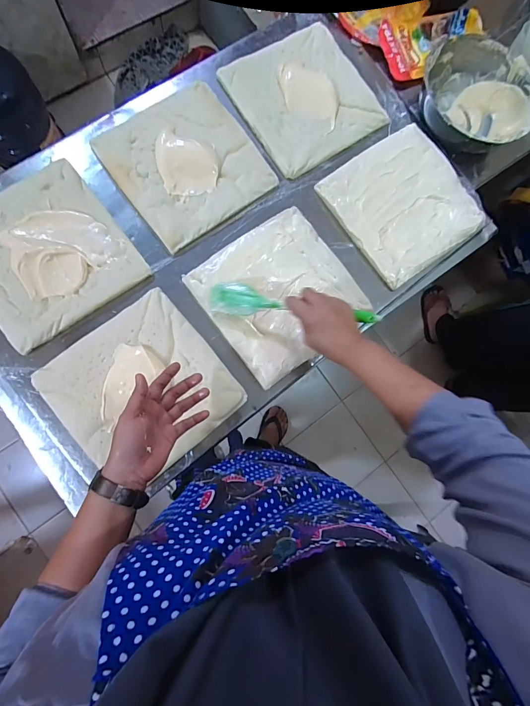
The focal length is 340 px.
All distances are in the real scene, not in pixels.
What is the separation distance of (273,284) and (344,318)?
182 millimetres

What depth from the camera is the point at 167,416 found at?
47.5cm

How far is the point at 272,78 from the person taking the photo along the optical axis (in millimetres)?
684

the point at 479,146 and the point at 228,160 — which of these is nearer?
the point at 228,160

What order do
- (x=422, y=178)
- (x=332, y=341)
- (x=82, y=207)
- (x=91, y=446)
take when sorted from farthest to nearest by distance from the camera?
(x=422, y=178)
(x=82, y=207)
(x=91, y=446)
(x=332, y=341)

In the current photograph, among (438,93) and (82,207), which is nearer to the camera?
(82,207)

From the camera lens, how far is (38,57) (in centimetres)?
138.9

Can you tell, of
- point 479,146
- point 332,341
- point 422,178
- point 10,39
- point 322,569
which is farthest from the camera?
point 10,39

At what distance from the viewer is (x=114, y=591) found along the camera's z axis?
8.64 inches

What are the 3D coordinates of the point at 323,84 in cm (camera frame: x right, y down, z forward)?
(11.5, -53.2, 68.3)

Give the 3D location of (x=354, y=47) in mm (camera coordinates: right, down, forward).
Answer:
(199, -678, 765)

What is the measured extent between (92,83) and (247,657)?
83.26 inches

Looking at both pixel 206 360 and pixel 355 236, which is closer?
pixel 206 360

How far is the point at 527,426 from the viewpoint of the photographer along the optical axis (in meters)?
1.592

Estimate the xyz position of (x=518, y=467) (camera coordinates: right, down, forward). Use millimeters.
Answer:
(224, 102, 305)

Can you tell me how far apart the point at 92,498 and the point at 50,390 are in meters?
0.241

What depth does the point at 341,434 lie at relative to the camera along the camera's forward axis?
1.440m

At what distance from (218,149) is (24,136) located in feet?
3.643

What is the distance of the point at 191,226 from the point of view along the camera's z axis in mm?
623

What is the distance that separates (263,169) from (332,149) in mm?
149

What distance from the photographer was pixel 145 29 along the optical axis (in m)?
1.557

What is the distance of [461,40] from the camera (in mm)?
782

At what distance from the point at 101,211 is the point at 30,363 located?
0.287m
